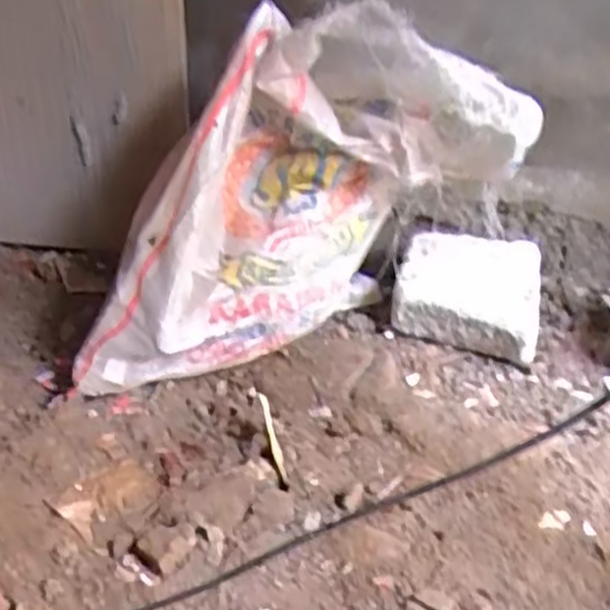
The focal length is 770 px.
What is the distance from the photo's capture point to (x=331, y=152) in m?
1.053

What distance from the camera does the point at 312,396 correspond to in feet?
3.274

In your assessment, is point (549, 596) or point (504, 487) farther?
point (504, 487)

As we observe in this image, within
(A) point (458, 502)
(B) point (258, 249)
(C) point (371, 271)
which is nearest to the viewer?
(A) point (458, 502)

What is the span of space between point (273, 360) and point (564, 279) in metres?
0.457

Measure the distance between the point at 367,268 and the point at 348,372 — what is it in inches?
6.86

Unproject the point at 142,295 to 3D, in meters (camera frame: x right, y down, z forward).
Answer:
(-0.203, -0.012, 0.966)

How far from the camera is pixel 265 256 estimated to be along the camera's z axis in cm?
101.9

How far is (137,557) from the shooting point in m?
0.767

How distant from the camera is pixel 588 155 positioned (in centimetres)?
109.3

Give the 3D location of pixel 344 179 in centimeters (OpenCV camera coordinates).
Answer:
(5.4, -17.2, 106.4)

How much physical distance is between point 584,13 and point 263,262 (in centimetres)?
53.5

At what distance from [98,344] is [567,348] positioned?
62.8cm

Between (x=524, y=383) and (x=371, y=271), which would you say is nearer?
(x=524, y=383)

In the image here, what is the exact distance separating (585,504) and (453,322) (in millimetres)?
313

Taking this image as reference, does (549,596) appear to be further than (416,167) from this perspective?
No

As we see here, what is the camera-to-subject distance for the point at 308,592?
740 mm

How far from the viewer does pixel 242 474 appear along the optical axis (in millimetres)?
859

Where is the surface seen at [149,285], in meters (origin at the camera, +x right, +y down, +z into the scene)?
(-0.194, -0.025, 0.964)

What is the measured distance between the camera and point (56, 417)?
37.76 inches

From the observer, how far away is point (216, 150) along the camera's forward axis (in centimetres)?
97.1

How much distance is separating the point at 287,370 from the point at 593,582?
0.466 meters

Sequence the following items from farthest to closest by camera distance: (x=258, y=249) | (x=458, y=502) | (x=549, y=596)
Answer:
(x=258, y=249), (x=458, y=502), (x=549, y=596)
